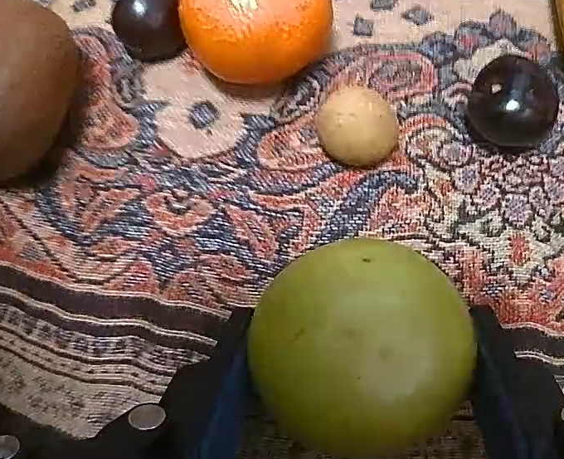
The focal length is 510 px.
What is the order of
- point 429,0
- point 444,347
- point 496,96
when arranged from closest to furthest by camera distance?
1. point 444,347
2. point 496,96
3. point 429,0

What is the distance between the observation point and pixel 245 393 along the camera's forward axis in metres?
0.103

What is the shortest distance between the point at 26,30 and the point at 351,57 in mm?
107

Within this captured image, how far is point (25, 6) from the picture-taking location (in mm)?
139

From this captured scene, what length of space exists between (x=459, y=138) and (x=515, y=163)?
0.020 metres

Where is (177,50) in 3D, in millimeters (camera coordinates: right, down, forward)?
(-39, -63, 172)

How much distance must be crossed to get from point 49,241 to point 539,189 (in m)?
0.152

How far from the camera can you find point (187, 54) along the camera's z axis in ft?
0.563

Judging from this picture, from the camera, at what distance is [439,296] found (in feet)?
0.305

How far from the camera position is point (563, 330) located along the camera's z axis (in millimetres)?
123

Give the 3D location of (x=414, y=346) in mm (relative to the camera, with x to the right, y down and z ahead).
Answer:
(23, 21, 88)

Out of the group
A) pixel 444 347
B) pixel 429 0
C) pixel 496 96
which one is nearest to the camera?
pixel 444 347

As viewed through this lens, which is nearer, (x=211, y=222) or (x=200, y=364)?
(x=200, y=364)

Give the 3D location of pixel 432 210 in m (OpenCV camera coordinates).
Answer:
(0.043, -0.005, 0.141)

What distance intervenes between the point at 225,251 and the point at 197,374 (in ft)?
0.178

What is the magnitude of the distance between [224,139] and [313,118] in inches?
1.13

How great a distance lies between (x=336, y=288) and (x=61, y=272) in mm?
93

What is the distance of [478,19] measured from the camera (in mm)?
166

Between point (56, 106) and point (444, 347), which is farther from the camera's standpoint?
point (56, 106)

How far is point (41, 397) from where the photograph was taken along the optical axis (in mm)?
133

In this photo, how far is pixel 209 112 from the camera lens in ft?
0.532

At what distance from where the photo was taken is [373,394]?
8.6 centimetres
